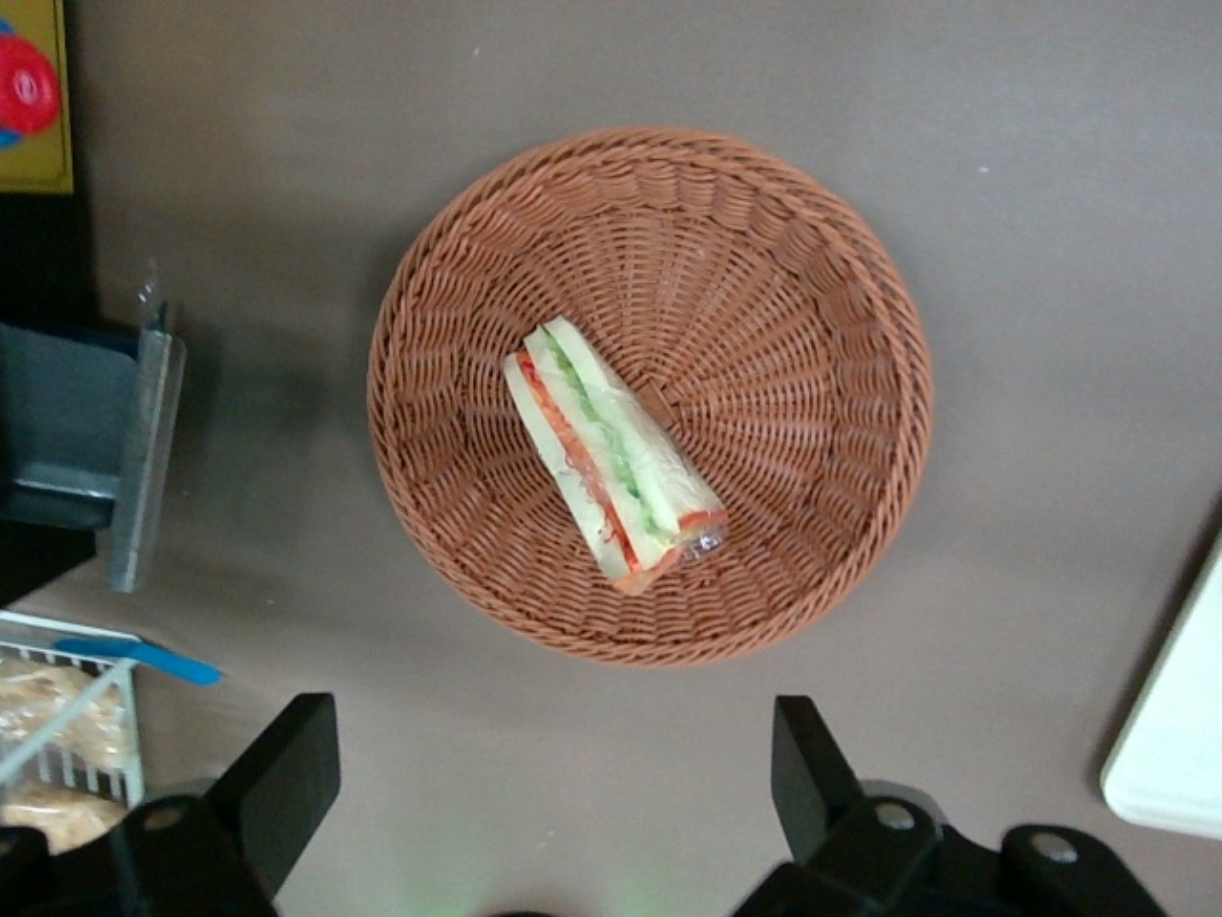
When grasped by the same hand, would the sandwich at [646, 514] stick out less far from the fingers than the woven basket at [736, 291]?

yes

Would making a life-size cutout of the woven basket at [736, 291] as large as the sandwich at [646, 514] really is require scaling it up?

no

